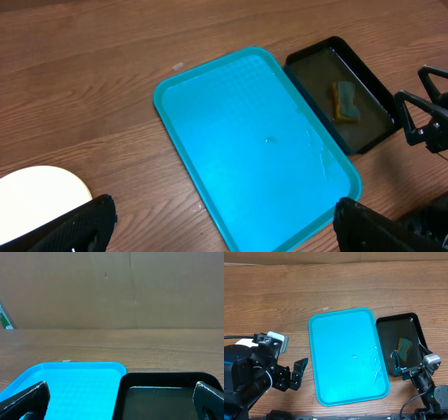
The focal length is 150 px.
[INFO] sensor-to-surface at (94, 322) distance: 71 cm
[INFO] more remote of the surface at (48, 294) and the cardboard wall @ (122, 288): the surface at (48, 294)
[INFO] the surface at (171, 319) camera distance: 58 cm
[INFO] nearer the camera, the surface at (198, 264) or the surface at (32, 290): the surface at (198, 264)
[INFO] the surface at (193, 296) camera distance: 51 cm
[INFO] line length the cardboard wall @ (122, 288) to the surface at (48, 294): 37 cm
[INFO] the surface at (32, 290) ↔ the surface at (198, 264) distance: 73 cm
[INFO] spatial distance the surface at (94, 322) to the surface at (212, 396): 66 cm
